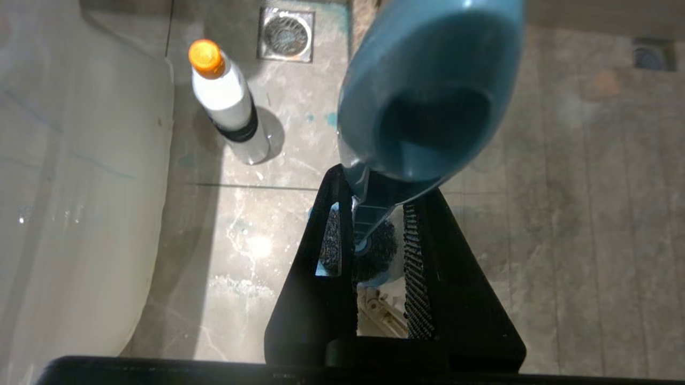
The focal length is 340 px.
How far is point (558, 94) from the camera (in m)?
0.66
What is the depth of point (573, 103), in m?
0.66
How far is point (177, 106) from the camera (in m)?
0.59
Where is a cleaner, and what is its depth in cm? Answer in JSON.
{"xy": [220, 84], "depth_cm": 36.0}
